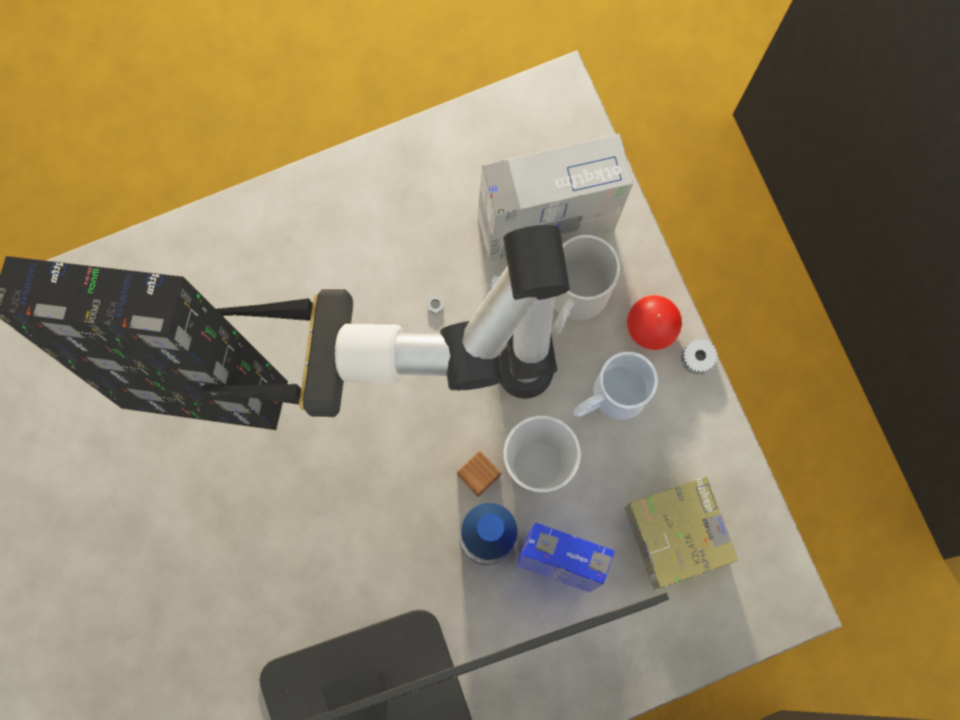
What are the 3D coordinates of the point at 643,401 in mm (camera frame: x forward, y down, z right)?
(2024, 50, 198)

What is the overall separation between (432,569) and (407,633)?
8.1cm

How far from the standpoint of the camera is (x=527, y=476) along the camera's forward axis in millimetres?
2002

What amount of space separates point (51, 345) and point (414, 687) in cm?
48.2

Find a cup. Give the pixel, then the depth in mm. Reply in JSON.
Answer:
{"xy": [542, 454], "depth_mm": 2008}

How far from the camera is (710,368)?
201.8 cm

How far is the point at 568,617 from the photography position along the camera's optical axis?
197.5 cm

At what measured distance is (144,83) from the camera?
2.763 meters

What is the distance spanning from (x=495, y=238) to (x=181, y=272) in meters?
0.393

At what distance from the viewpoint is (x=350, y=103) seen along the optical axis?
276.7 centimetres

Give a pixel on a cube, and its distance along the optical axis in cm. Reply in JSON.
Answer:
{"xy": [478, 473], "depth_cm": 196.8}

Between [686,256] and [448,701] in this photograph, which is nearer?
[448,701]

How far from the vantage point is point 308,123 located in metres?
2.758

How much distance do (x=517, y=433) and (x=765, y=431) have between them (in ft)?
2.796

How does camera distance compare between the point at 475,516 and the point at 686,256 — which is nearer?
the point at 475,516

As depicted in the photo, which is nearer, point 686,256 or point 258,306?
point 258,306

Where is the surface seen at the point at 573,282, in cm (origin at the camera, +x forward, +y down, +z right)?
(205.0, -9.5, 11.5)

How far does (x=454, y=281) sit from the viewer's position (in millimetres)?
2050

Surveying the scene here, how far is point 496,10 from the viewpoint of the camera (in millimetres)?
2805
